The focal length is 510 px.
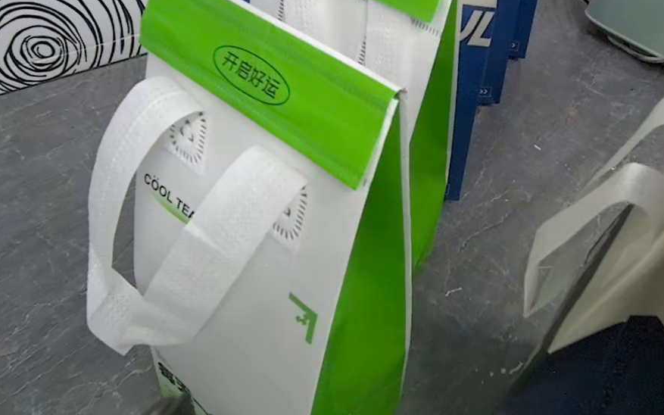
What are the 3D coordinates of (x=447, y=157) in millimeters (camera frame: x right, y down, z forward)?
(83, -34, 353)

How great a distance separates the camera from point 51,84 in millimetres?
614

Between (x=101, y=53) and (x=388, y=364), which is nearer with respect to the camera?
(x=388, y=364)

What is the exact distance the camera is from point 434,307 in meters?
0.412

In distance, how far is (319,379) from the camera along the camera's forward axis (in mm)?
217

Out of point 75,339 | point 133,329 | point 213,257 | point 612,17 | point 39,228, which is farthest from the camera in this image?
point 612,17

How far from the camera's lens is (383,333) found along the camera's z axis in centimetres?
27.8

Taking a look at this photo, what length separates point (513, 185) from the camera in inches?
19.36

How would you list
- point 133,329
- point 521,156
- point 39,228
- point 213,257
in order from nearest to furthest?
point 213,257 → point 133,329 → point 39,228 → point 521,156

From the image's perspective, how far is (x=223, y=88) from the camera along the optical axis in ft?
0.631

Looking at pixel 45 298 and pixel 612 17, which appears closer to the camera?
pixel 45 298

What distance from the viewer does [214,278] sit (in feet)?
0.649

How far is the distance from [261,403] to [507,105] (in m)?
0.443

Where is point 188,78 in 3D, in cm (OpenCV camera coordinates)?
(-5.4, -4.8, 20.6)

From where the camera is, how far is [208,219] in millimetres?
189

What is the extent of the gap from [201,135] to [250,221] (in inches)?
1.98

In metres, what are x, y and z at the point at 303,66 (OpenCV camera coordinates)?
(-0.009, -0.045, 0.170)

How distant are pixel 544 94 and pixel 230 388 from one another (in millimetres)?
488

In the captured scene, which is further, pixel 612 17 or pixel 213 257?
pixel 612 17

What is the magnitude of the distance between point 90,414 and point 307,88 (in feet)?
0.982

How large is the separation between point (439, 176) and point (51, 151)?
15.24 inches

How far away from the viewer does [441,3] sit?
220 mm
